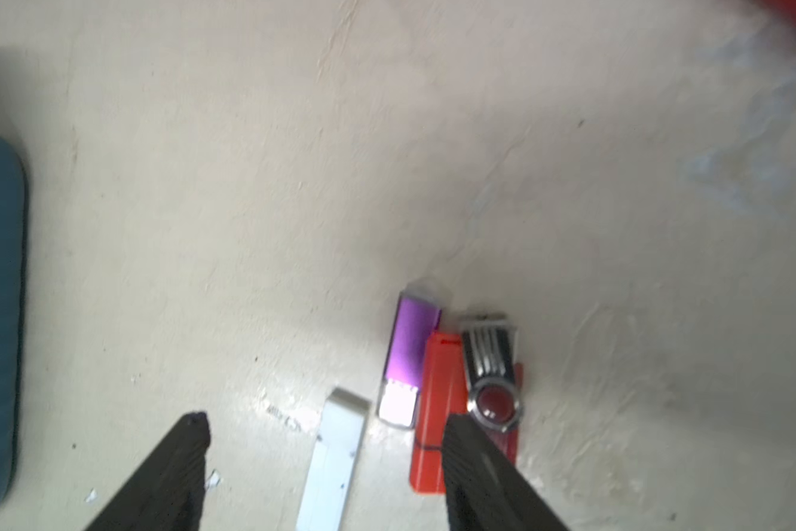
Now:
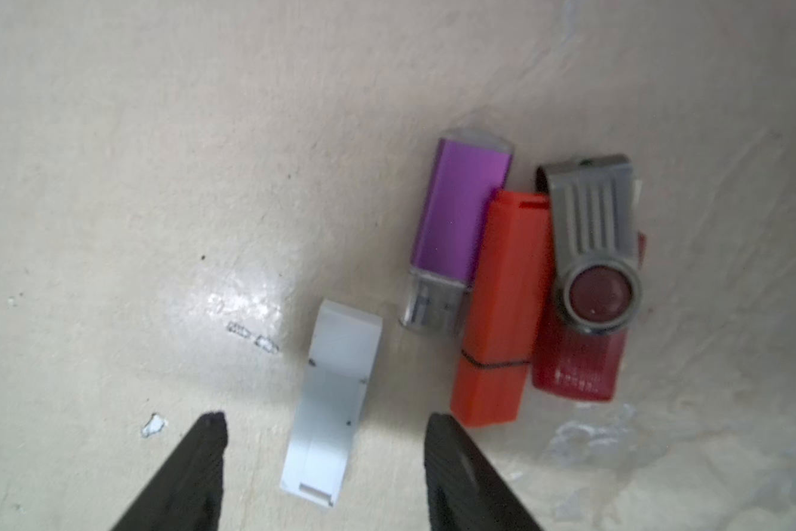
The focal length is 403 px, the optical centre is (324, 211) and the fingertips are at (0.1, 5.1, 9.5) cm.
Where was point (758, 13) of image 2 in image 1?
[582, 235]
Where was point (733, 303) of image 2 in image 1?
[598, 419]
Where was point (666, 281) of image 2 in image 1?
[551, 400]
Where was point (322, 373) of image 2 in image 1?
[325, 446]
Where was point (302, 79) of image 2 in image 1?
[321, 252]
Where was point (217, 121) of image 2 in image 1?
[271, 273]
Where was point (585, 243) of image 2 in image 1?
[483, 368]
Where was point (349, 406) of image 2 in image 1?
[342, 473]
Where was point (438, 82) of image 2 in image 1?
[400, 260]
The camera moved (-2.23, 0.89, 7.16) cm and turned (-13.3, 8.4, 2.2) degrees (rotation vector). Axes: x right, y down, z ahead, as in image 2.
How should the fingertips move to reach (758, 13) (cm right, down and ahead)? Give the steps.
Match in image 1: (582, 235)
Lens distortion: small
Corrected for the turn = (582, 235) rotated by (13.3, -8.4, -2.2) degrees = (507, 134)
Shift in x = 507 - 758 = -251 px
Pixels from centre = 507 - 324 = 183 px
Depth = (focal length * move right - pixels from centre * move ahead) / shift = (403 * (-2.23) - 183 * 7.16) / (-251) = (-898.69 - 1310.28) / (-251) = -2208.97 / (-251) = 8.8 cm
Right of the camera: about 9.5 cm
Down from the camera: about -4.0 cm
Offset = (right, down, depth) - fingertips = (9.5, -4.0, 8.8) - (0.1, 5.1, 9.5) = (9.4, -9.1, -0.7) cm
Would the fingertips close on that exact spot? no
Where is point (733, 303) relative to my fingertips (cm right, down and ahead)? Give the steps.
Match in image 1: (598, 419)
Lens distortion: small
Corrected for the turn = (598, 419) rotated by (13.3, -8.4, -2.2) degrees = (507, 293)
Shift in x = 507 - 733 = -226 px
Pixels from centre = 507 - 324 = 183 px
Depth = (focal length * move right - pixels from centre * move ahead) / shift = (403 * (-2.23) - 183 * 7.16) / (-226) = (-898.69 - 1310.28) / (-226) = -2208.97 / (-226) = 9.8 cm
Right of the camera: about 10.0 cm
Down from the camera: about 2.1 cm
Offset = (right, down, depth) - fingertips = (10.0, 2.1, 9.8) - (0.1, 5.1, 9.5) = (9.9, -3.0, 0.3) cm
Would the fingertips close on that exact spot? no
